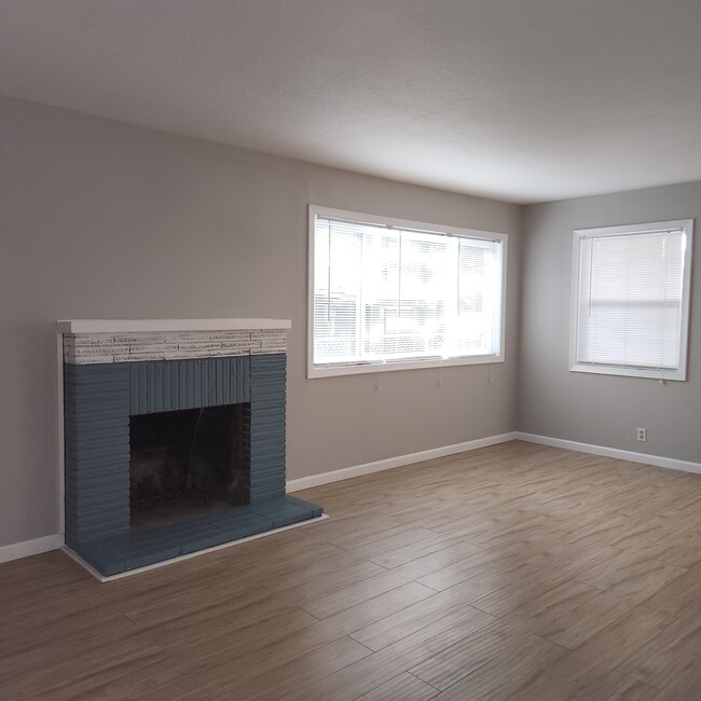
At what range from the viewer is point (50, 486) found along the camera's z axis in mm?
3600

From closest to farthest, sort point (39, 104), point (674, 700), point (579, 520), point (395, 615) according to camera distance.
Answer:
point (674, 700) → point (395, 615) → point (39, 104) → point (579, 520)

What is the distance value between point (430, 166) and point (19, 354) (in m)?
3.12

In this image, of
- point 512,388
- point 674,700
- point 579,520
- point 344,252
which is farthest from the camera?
point 512,388

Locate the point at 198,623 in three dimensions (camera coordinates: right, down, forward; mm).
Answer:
(-662, 1195, 2793)

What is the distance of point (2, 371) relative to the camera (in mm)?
3414

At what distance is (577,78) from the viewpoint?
2996 mm

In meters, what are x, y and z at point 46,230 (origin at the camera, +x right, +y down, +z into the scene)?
(-1.68, -0.66, 3.53)

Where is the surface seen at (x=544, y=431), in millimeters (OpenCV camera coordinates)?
(2001, 842, 6605)

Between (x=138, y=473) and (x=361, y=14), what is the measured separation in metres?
3.07

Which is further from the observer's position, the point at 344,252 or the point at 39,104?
the point at 344,252

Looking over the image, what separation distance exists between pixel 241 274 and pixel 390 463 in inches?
85.0

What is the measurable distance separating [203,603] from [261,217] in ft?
8.57

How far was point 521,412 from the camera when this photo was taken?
681cm

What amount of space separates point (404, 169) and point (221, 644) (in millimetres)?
3650

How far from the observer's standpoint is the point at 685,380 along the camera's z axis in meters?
5.51

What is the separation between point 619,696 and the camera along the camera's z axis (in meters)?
2.29

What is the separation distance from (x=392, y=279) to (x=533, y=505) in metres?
2.14

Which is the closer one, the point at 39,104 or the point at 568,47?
the point at 568,47

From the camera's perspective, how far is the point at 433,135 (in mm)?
4008

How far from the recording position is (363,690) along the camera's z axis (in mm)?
2309

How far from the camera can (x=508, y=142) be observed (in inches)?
164

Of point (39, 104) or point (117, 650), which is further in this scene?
point (39, 104)
